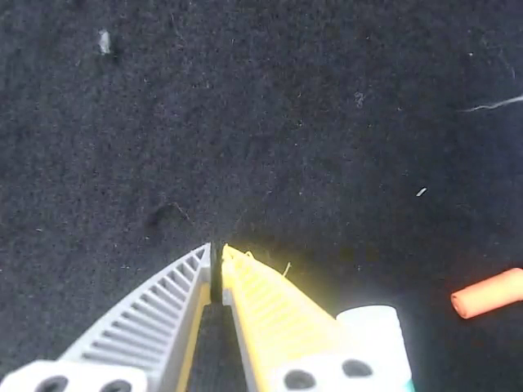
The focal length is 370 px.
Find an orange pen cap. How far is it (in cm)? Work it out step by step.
Location: (489, 292)
Endpoints: (485, 280), (494, 309)
Size in pixels = √((494 − 485)² + (309 − 280)²) = 30 px
Actual size ≈ 1.0 cm
Distance = focal length × actual size / size in pixels = 370 × 1.0 / 30 = 12.3 cm
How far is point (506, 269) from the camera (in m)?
0.134
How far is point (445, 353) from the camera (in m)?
0.130
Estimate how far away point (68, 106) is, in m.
0.138
